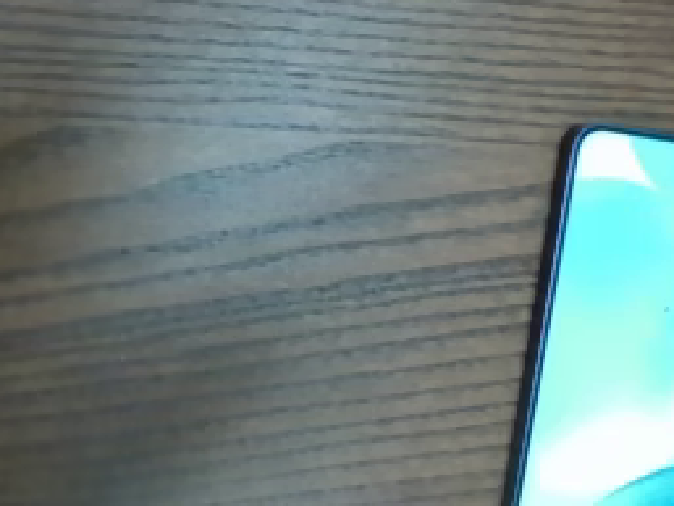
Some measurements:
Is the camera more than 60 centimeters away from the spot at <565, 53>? nope
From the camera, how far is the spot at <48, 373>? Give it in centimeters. Around 23.7 centimeters.
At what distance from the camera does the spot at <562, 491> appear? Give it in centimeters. Estimated at 27.2 centimeters.
